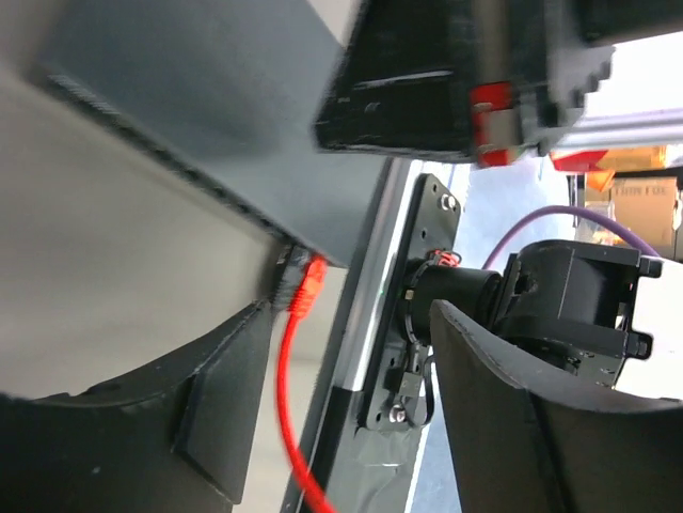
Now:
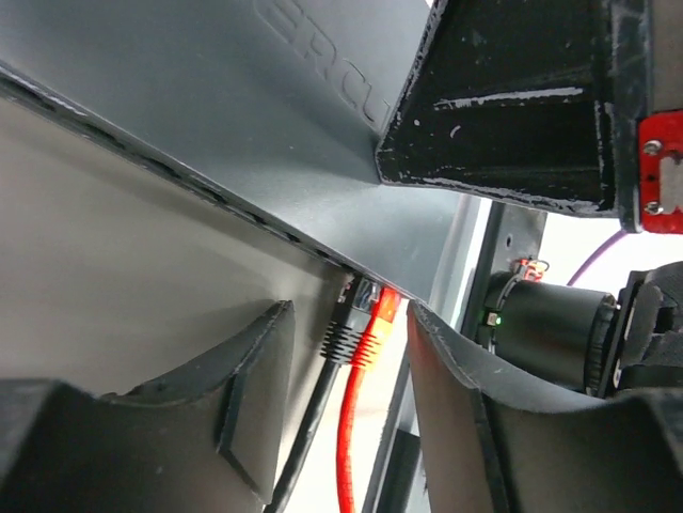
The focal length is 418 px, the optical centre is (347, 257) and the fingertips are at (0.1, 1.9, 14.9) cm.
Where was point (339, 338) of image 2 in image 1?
[277, 288]
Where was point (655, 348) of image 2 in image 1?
[514, 305]
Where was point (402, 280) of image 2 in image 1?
[329, 249]
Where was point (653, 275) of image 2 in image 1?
[520, 253]
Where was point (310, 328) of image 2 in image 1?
[255, 282]
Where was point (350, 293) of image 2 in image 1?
[287, 256]
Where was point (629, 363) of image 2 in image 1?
[499, 318]
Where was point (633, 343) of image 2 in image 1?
[503, 303]
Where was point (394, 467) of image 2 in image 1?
[329, 417]
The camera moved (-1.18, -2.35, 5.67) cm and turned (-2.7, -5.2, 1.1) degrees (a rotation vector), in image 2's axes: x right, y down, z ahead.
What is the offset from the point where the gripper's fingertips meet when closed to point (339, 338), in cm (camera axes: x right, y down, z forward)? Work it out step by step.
Same point in image 1: (277, 288)
Lens distortion: small
Corrected for the turn = (277, 288) rotated by (2.7, 5.2, -1.1) degrees = (316, 269)
Disparity in y = 269 - 338 = -69 px
Pixels from centre = 269 - 257 = 12 px
Depth = (focal length * move down - pixels from centre * move ahead) / disparity = (418 * (-2.35) - 12 * 5.67) / (-69) = (-982.3 - 68.04) / (-69) = -1050.34 / (-69) = 15.2 cm
Right of the camera = (x - centre x) * depth / focal length = (339 - 347) * 15.2 / 418 = -0.3 cm
Down from the camera = (y - centre y) * depth / focal length = (338 - 257) * 15.2 / 418 = 2.9 cm
Offset = (right, down, depth) - fingertips = (-0.3, 2.9, 15.2) - (0.1, 1.9, 14.9) = (-0.4, 1.0, 0.3) cm
If I closed now, would that point be between the fingertips? yes
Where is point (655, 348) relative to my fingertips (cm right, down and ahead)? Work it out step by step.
Same point in image 1: (514, 305)
Lens distortion: small
Corrected for the turn = (514, 305) rotated by (2.7, 5.2, -1.1) degrees = (560, 283)
Disparity in x = 560 - 655 = -95 px
Pixels from centre = 560 - 347 = 213 px
Depth = (focal length * move right - pixels from centre * move ahead) / disparity = (418 * (-1.18) - 213 * 5.67) / (-95) = (-493.24 - 1207.71) / (-95) = -1700.95 / (-95) = 17.9 cm
Right of the camera: about 13.4 cm
Down from the camera: about 4.0 cm
Offset = (right, down, depth) - fingertips = (13.4, 4.0, 17.9) - (0.1, 1.9, 14.9) = (13.3, 2.1, 3.0) cm
If I closed now, would that point be between the fingertips? no
